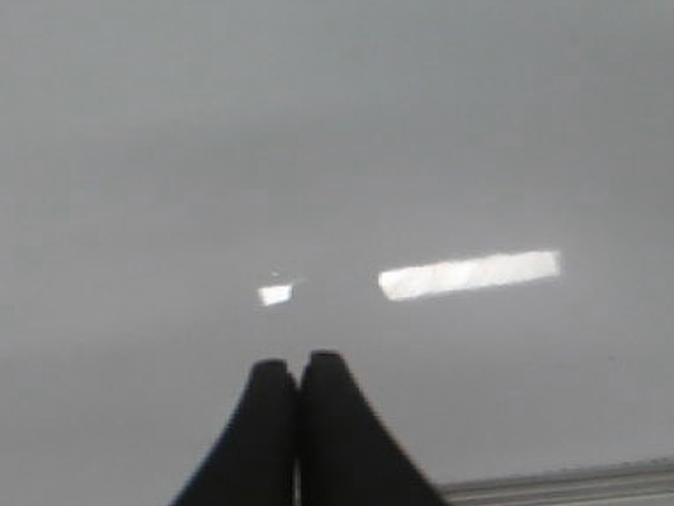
**Question:** Next, the distance between the point at (57, 245) and the point at (374, 397). (in m) Reply in plain English.
**Answer:** The vector from the point at (57, 245) to the point at (374, 397) has a length of 0.11 m.

**Question:** For this image, determine the depth of the point at (57, 245). (in m) Reply in plain English.
**Answer:** Relative to the camera, the point at (57, 245) sits at a depth of 0.26 m.

**Question:** Depth of the point at (374, 397) from the viewer? (in m) Reply in plain English.
**Answer:** The point at (374, 397) is at a depth of 0.27 m.

**Question:** The point at (434, 441) closer than 0.36 m to the lens?
**Answer:** Yes.

**Question:** Estimate how far from the lens the point at (73, 437) is. (in m) Reply in plain English.
**Answer:** From where the picture was taken, the point at (73, 437) is about 0.27 m away.

**Question:** How far is the point at (598, 329) from where the picture was taken? (in m) Reply in plain English.
**Answer:** The distance between the lens and the point at (598, 329) is 0.27 m.

**Question:** How far from the camera would you say the point at (220, 84) is? (in m) Reply in plain English.
**Answer:** By my estimate, the point at (220, 84) is 0.26 m from the camera.

**Question:** What distance separates the point at (158, 92) from the camera? (in m) Reply in plain English.
**Answer:** In this image, the depth of the point at (158, 92) is roughly 0.26 m.

